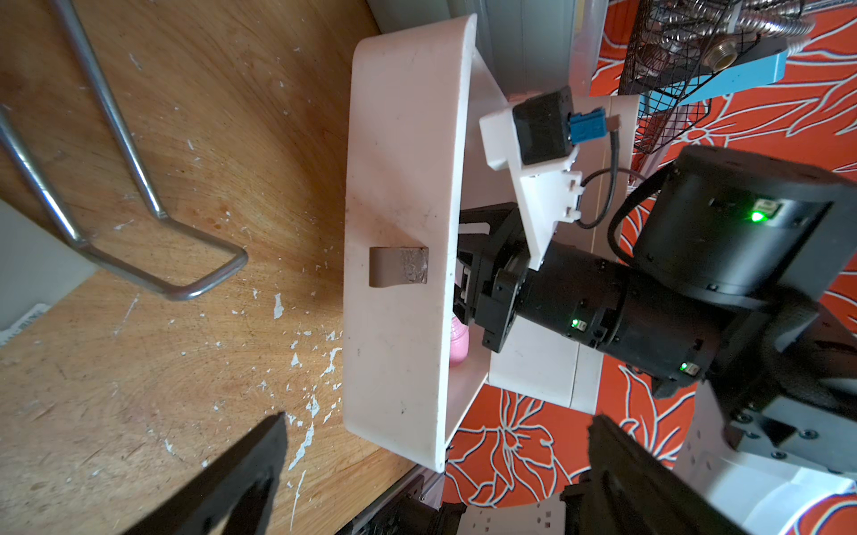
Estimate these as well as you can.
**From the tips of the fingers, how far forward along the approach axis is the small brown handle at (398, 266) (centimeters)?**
7.9

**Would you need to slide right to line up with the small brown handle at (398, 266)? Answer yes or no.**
no

